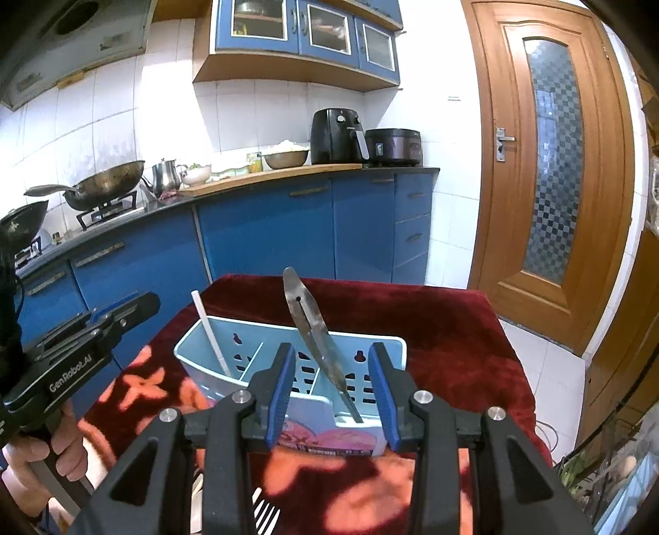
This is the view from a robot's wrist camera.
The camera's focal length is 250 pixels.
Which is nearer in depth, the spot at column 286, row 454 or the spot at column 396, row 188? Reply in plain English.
Closer: the spot at column 286, row 454

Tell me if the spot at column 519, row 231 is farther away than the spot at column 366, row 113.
no

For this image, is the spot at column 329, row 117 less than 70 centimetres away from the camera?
no

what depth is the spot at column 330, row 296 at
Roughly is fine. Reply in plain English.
Roughly 46 centimetres.

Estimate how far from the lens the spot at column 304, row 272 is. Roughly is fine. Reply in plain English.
About 89 centimetres from the camera.

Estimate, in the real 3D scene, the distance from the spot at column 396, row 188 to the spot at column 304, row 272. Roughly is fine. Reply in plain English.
It comes to 60 centimetres.

